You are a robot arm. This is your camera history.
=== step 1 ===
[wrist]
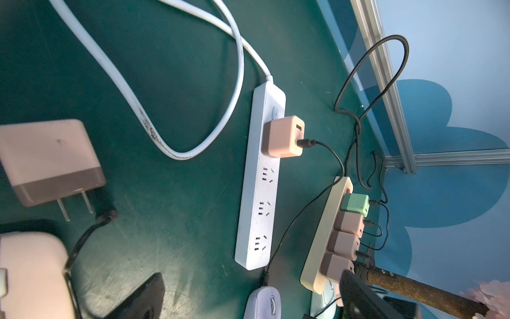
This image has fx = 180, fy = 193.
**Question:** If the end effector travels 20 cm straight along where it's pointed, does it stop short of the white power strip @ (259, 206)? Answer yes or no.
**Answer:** No.

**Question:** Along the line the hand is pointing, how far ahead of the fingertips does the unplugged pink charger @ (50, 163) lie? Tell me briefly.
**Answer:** 3.8 cm along the approach axis.

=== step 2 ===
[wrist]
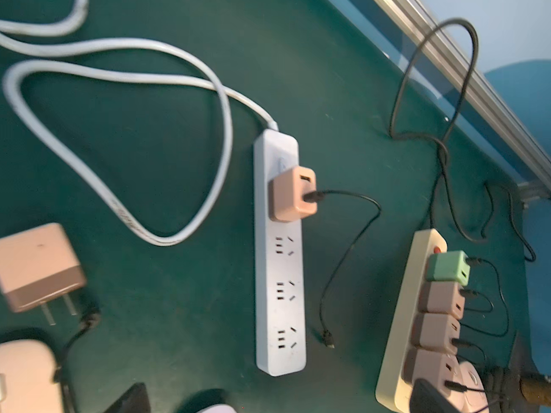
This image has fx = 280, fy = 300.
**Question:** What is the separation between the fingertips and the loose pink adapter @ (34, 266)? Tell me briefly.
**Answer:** 18.2 cm in a straight line.

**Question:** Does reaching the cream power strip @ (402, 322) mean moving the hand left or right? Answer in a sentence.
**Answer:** The answer is right.

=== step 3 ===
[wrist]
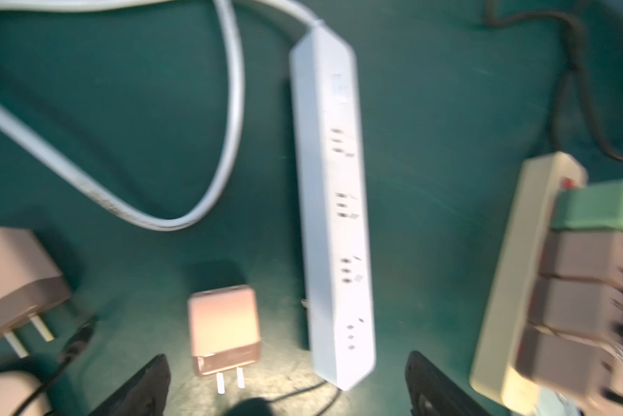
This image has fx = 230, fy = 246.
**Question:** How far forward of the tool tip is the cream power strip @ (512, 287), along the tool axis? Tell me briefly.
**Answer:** Close to 11.6 cm.

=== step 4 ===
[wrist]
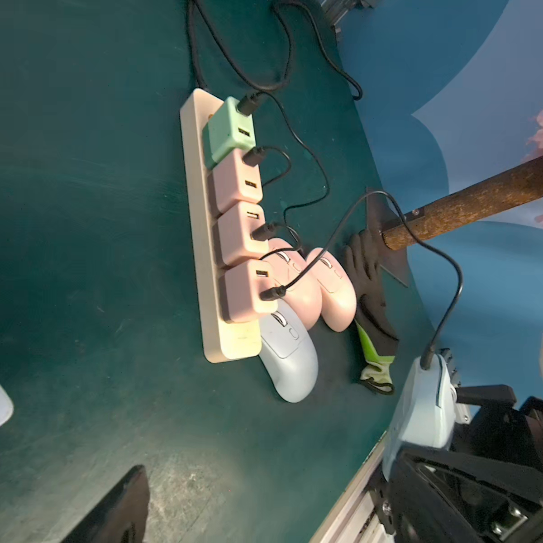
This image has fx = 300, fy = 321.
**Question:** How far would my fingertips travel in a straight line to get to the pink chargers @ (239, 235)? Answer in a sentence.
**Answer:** The pink chargers @ (239, 235) are 16.8 cm away.

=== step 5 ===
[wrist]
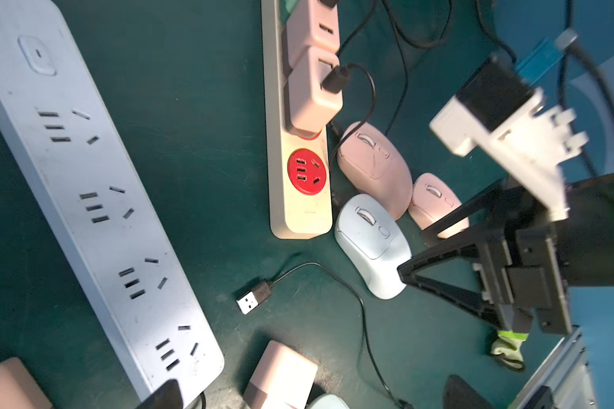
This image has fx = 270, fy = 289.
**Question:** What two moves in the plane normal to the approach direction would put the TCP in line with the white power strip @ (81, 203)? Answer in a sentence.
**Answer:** 11.9 cm to the left and 3.8 cm up should do it.

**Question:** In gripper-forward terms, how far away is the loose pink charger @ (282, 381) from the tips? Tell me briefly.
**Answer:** Close to 6.0 cm.

